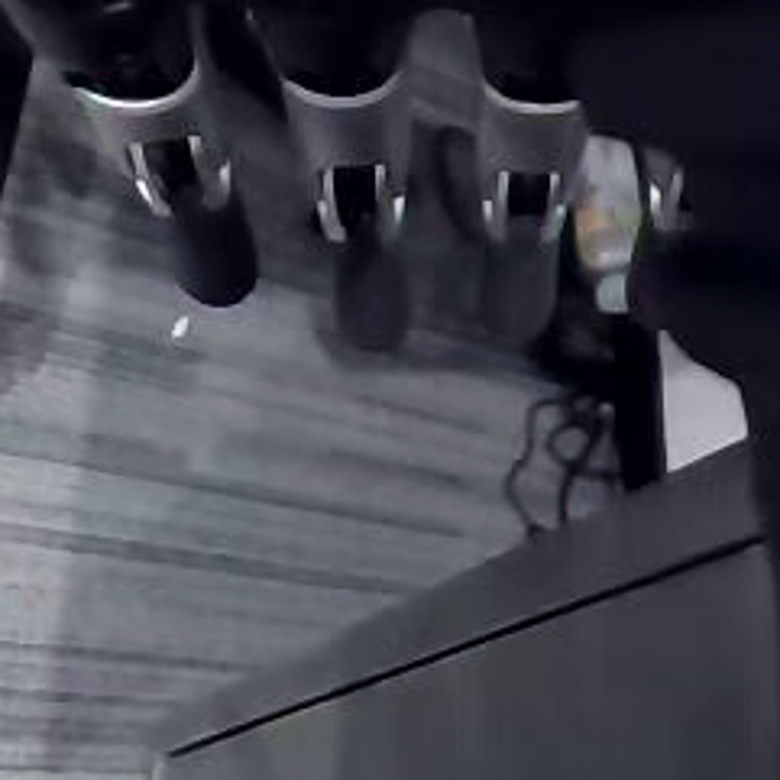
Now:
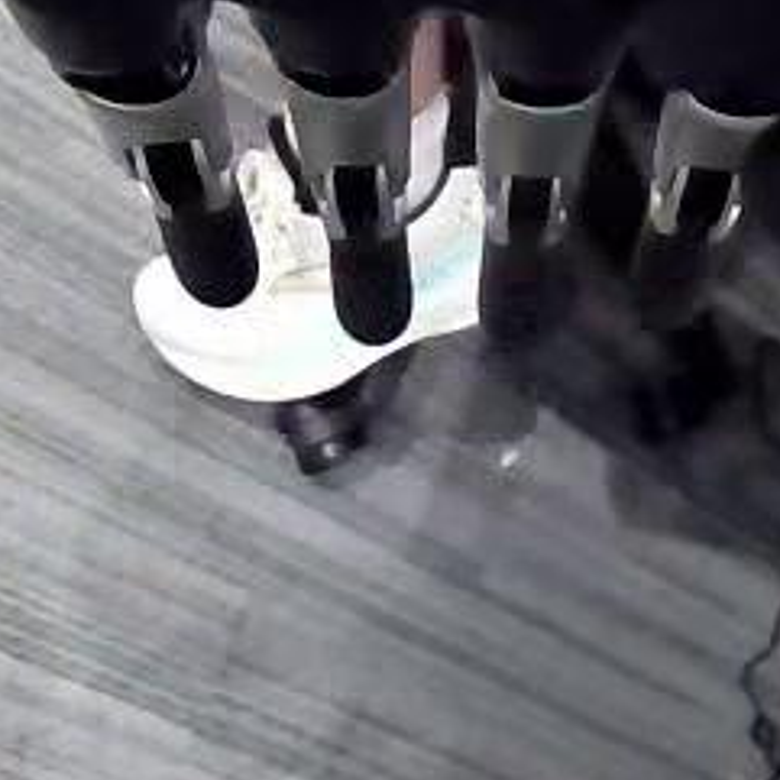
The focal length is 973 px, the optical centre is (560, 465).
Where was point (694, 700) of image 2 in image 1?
[460, 530]
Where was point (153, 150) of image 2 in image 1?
on the gripper
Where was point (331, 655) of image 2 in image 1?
[20, 601]
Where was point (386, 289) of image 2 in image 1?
moved
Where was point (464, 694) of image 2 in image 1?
[199, 596]
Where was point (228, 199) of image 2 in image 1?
on the gripper
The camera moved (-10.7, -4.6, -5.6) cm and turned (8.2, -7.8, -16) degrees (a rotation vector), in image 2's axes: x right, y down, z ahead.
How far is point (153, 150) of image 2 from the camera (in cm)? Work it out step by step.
Same point in image 1: it moves with the camera, so can't triangulate
Depth by eye ≈ 12.9 cm
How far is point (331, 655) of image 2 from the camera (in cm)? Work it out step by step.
Same point in image 1: (20, 601)
Lens distortion: small
Corrected for the turn = (20, 601) rotated by (-8.2, 7.8, 16) degrees = (138, 600)
Parallax in x = 138 - 331 = -193 px
Pixels from centre = 138 - 560 = -422 px
Depth = (focal length · move right - pixels from centre · move ahead) / parallax = (973 · (-10.7) - (-422) · (-5.6)) / (-193) = (-10411.1 - 2363.2) / (-193) = -12774.3 / (-193) = 66.2 cm
